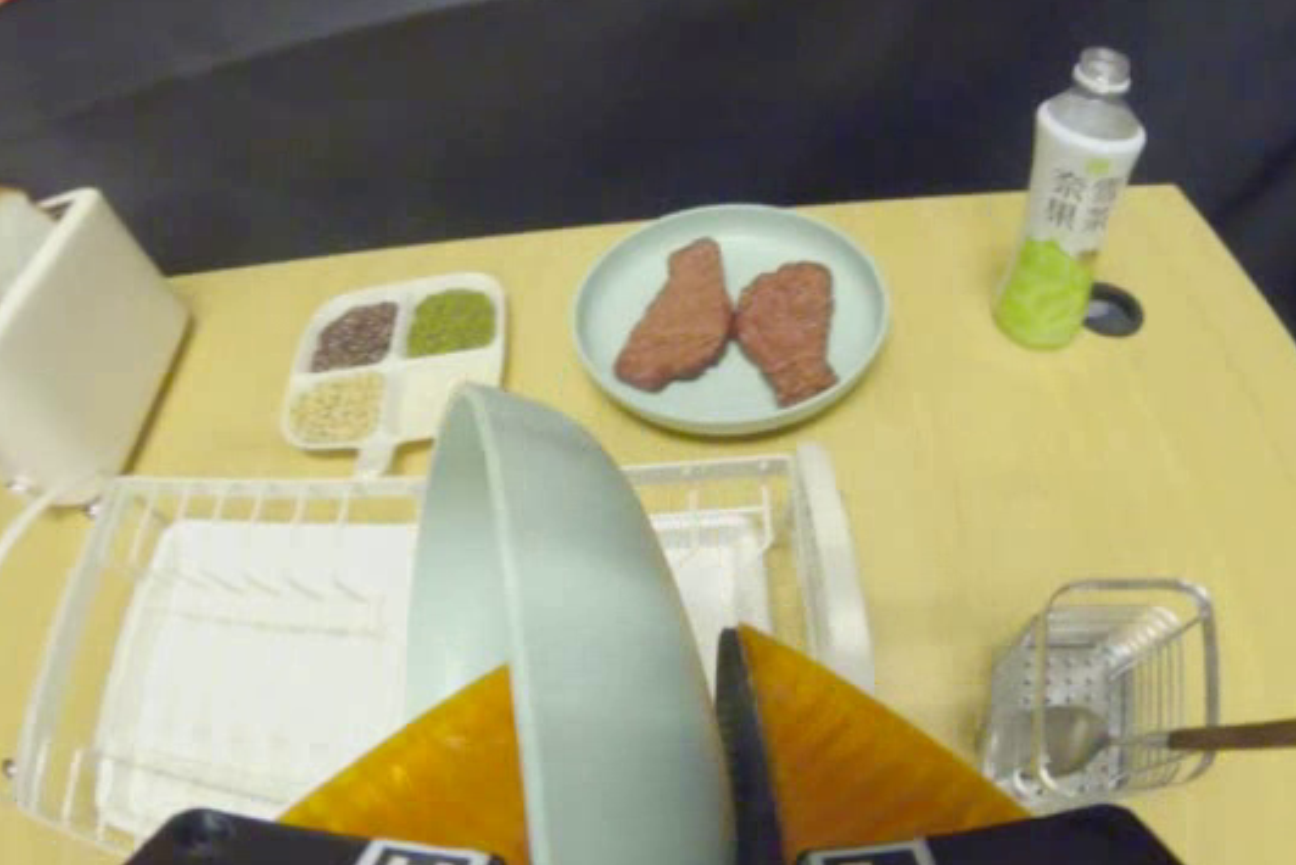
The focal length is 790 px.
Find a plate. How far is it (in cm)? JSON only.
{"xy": [722, 403], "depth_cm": 46.5}
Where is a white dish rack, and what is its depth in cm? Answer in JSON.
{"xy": [213, 695], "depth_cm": 33.0}
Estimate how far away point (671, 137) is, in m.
0.656
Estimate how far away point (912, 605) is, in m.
0.350
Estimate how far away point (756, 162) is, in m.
0.675
